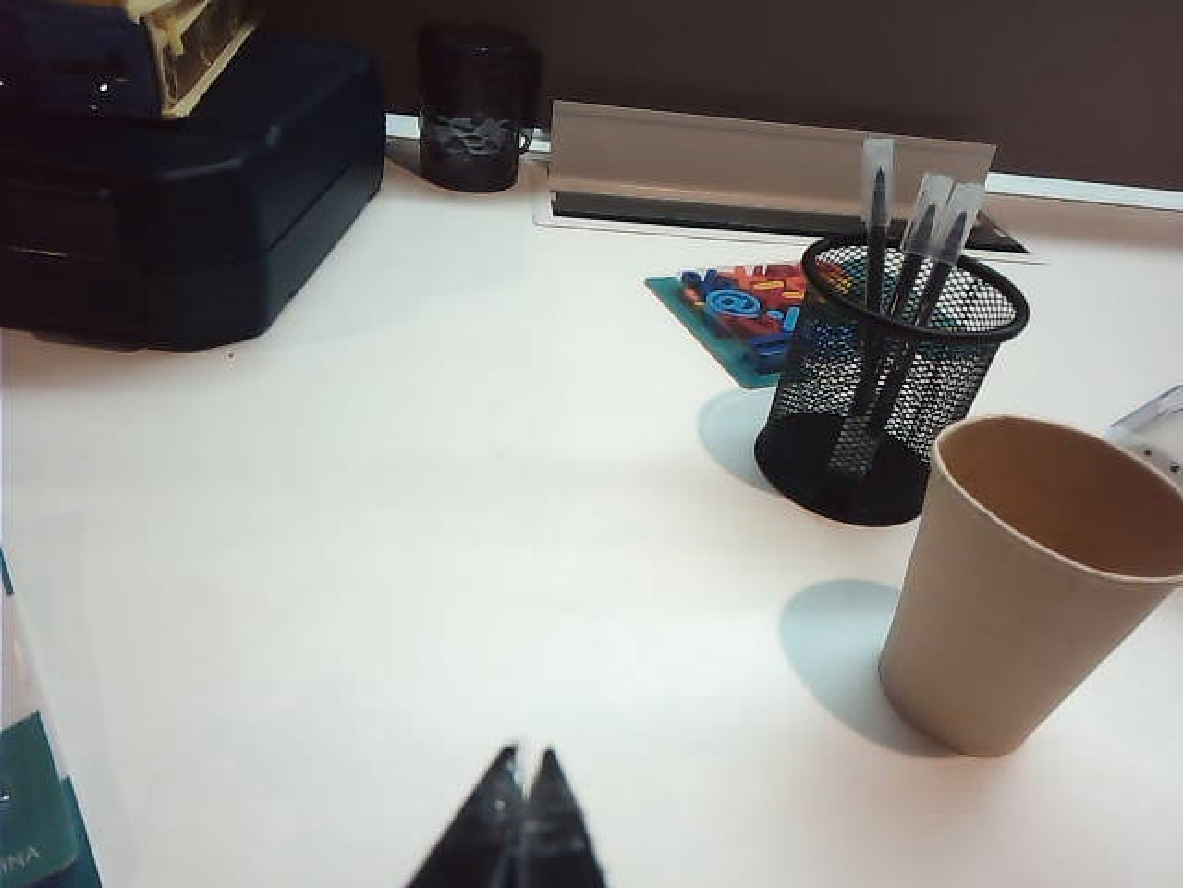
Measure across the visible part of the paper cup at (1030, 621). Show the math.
True size ~ 10.9 cm
Edge pixels: (997, 756), (1079, 429)
Apparent size = sqrt((1079 - 997)**2 + (756 - 429)**2) = 337 px
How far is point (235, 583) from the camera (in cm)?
29.7
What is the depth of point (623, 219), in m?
0.619
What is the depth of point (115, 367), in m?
0.392
